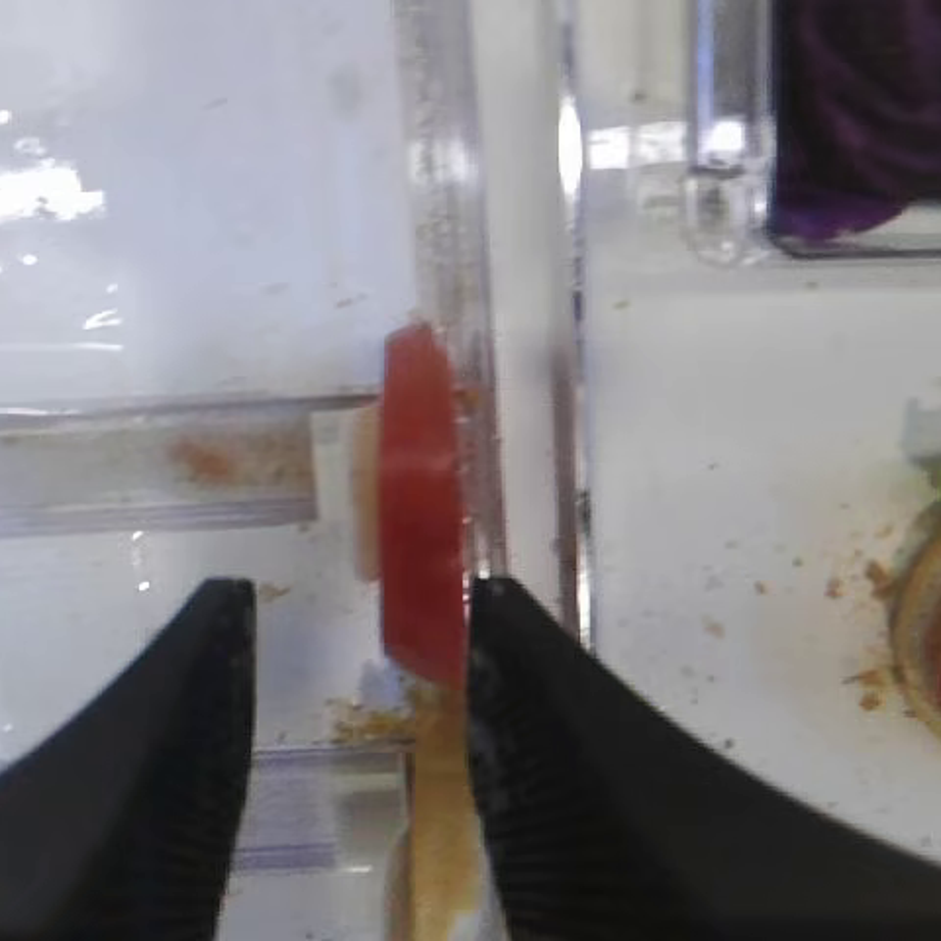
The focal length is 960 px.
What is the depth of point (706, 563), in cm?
26.2
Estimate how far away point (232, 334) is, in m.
0.255
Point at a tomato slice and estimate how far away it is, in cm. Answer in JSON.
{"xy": [420, 485], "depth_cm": 18.5}
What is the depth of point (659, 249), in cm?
24.9
